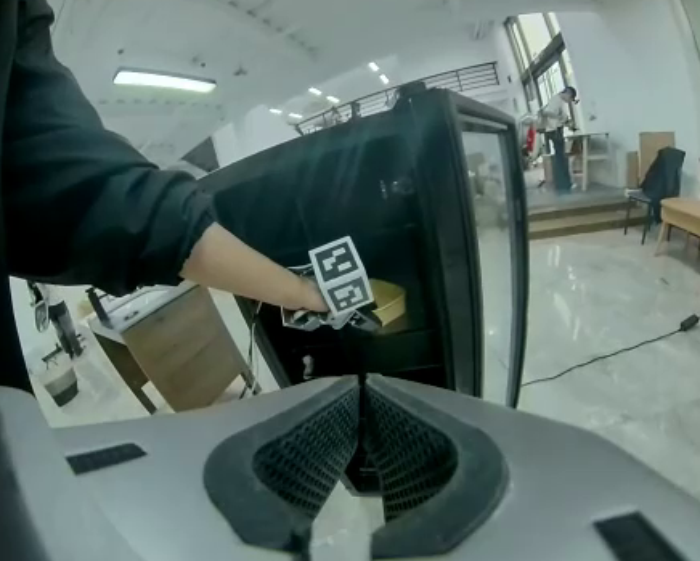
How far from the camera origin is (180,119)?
3.027 m

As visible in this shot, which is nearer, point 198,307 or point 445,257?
point 445,257

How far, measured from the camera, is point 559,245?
197.2 centimetres

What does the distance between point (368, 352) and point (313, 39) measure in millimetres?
3550

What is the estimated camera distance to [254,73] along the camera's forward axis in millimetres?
2540

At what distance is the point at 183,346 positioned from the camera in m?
1.010

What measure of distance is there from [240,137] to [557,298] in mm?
4792

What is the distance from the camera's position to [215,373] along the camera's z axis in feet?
3.810

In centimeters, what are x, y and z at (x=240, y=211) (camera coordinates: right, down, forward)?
(-19.4, -11.8, 39.5)

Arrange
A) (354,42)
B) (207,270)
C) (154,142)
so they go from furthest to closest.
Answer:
(154,142) > (354,42) > (207,270)

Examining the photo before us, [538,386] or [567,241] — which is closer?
[538,386]

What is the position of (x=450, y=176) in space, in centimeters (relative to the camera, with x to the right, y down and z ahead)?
(11.2, -11.5, 24.2)

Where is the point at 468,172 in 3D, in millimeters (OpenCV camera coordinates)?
(133, -120, 239)

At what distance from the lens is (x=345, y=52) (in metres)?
2.606

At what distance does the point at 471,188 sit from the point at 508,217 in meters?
0.322

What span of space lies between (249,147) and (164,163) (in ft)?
7.835

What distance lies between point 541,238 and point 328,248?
291.9 centimetres

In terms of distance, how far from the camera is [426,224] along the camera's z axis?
295 mm

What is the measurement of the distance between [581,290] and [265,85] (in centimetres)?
457.8

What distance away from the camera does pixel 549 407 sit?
0.790 m

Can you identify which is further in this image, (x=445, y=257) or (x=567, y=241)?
(x=567, y=241)

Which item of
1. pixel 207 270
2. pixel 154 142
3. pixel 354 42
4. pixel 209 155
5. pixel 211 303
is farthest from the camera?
pixel 209 155

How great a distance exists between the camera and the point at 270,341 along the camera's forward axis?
48.4 cm
